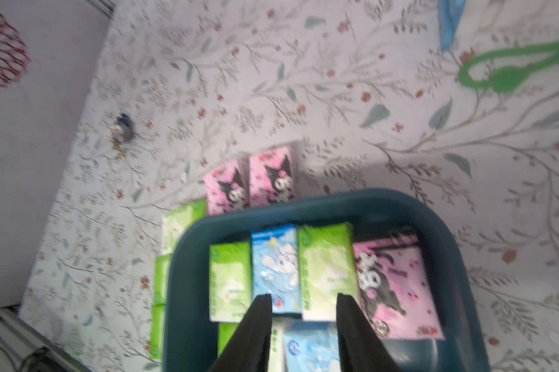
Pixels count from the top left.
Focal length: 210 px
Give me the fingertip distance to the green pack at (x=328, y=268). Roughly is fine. roughly 9 cm
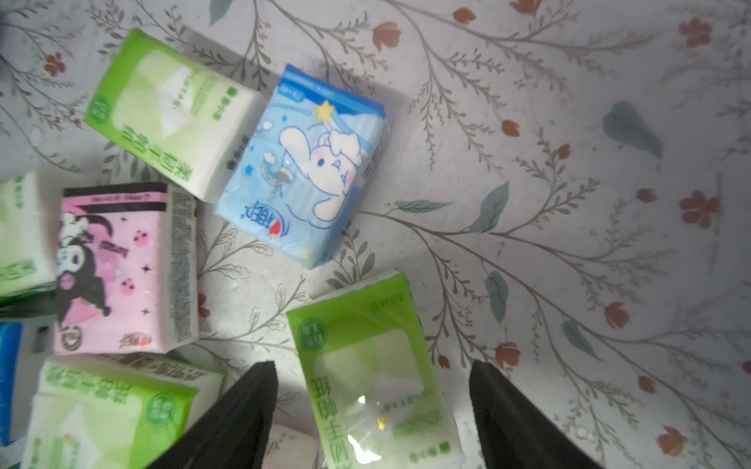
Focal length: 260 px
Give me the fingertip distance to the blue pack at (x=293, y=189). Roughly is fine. roughly 8 cm
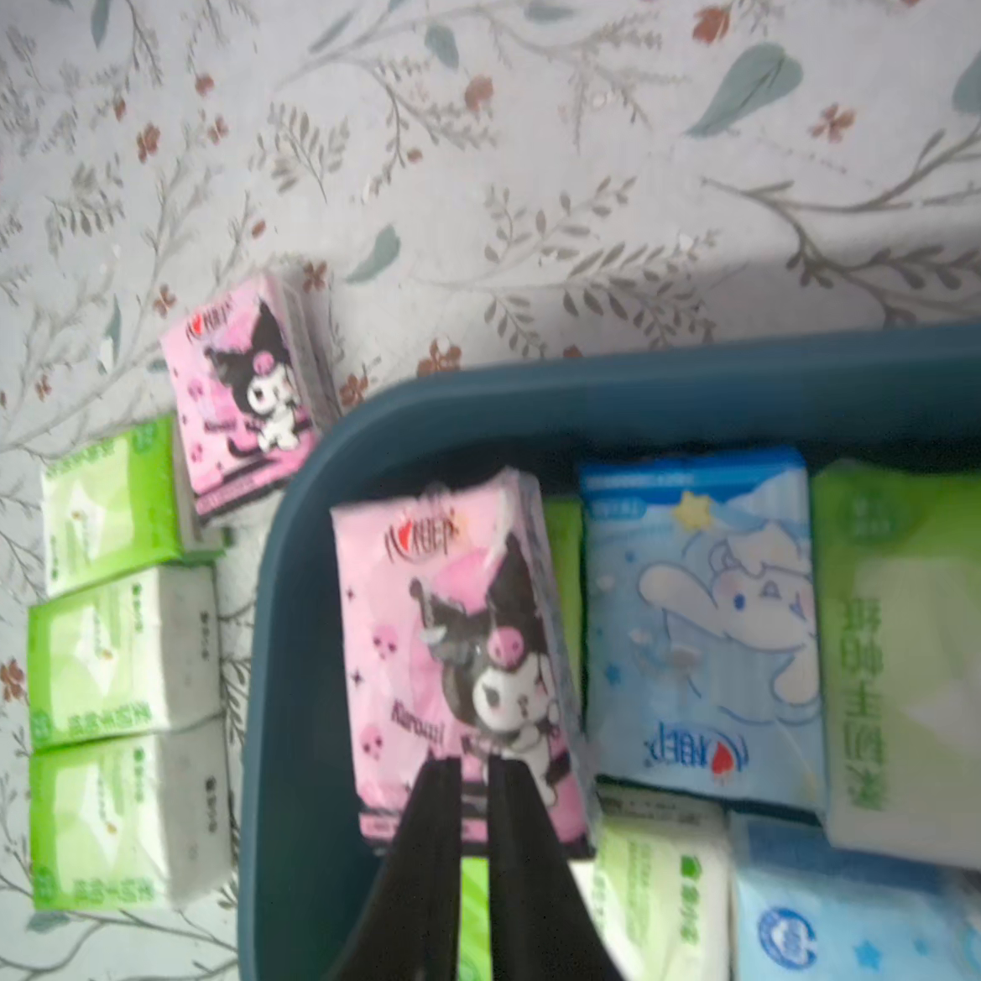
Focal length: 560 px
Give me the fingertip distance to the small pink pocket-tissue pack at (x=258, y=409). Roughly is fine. roughly 14 cm
